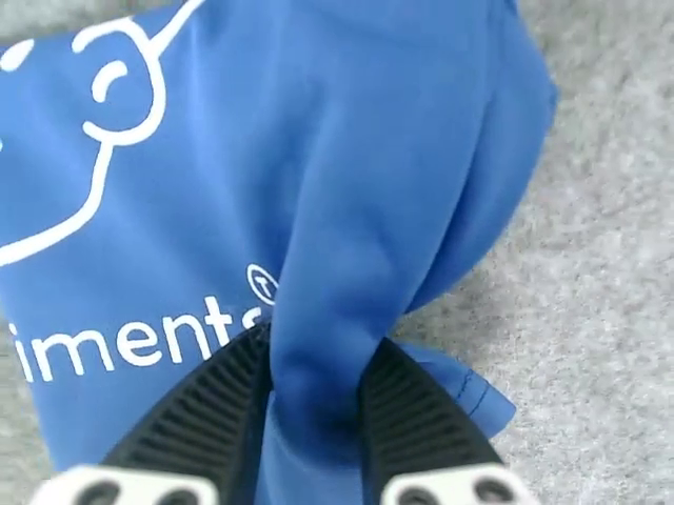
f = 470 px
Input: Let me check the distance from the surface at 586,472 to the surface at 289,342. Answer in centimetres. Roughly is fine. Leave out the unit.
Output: 15
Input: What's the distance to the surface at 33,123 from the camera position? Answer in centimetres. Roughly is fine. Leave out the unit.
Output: 12
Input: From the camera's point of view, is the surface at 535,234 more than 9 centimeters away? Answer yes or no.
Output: Yes
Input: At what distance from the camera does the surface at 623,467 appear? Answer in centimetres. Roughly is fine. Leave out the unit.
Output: 19
